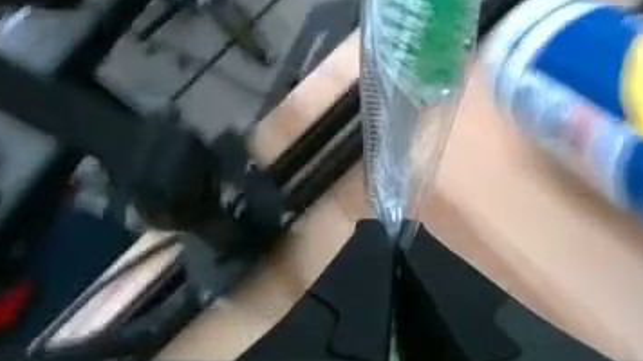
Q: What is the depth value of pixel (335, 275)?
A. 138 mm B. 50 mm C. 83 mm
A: C.
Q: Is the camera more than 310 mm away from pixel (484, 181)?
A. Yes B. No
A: A.
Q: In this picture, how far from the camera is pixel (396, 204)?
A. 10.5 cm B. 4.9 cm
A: A.
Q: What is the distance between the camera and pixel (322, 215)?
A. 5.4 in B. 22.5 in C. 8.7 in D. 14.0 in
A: B.
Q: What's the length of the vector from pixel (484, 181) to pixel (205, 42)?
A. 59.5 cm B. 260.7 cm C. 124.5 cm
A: B.
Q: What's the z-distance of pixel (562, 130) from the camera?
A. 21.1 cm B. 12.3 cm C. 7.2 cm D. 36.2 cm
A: D.
